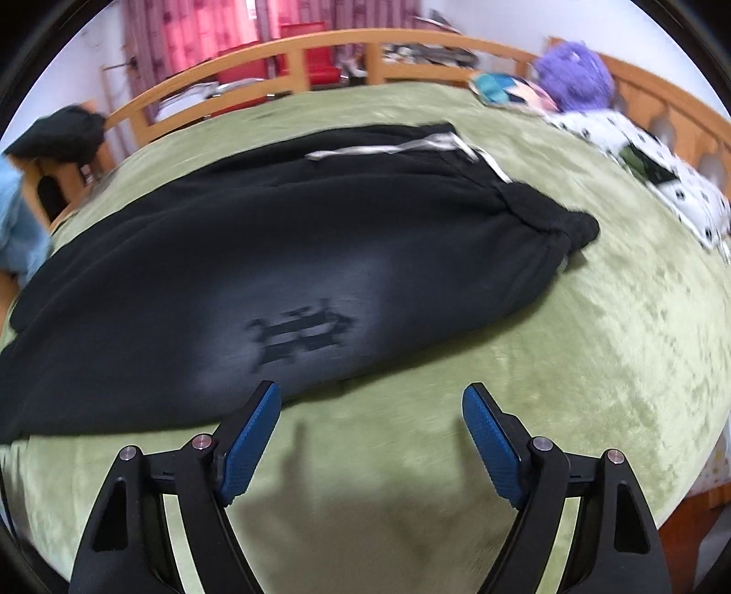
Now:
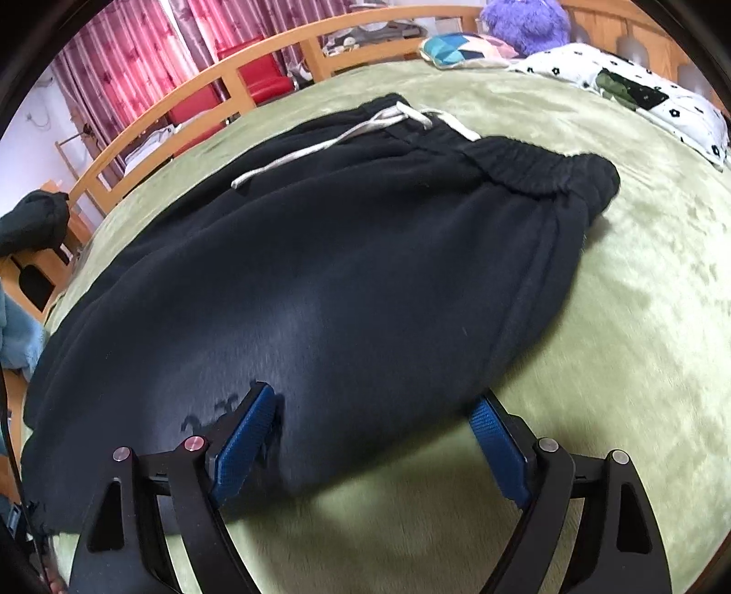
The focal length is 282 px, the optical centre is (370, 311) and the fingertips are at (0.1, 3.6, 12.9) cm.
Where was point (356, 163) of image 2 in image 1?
[415, 173]
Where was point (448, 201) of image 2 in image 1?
[478, 218]
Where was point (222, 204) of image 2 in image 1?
[292, 170]
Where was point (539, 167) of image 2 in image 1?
[546, 212]
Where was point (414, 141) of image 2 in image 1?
[462, 170]
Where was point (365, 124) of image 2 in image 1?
[424, 143]
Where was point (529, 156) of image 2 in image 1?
[541, 203]
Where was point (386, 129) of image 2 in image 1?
[439, 153]
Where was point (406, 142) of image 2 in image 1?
[455, 169]
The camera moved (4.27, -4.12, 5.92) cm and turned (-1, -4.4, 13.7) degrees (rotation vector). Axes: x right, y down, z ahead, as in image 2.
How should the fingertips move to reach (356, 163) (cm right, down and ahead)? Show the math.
Same point in image 1: (415, 173)
Lens distortion: too large to triangulate
Estimated depth ≈ 20.7 cm
Right of the camera ≈ -1.2 cm
Down from the camera ≈ -12.0 cm
From the fingertips = (right, down, depth) - fingertips = (-1.2, -12.0, 20.7) - (0.1, 3.6, 12.9) = (-1.3, -15.6, 7.8) cm
Between the fingers? no
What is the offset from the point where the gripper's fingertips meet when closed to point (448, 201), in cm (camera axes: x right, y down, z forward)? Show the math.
Same point in image 1: (478, 218)
Lens distortion: too large to triangulate
Estimated depth ≈ 15.7 cm
Right of the camera ≈ 4.7 cm
Down from the camera ≈ -6.7 cm
From the fingertips = (right, down, depth) - fingertips = (4.7, -6.7, 15.7) - (0.1, 3.6, 12.9) = (4.6, -10.3, 2.8) cm
Between the fingers? no
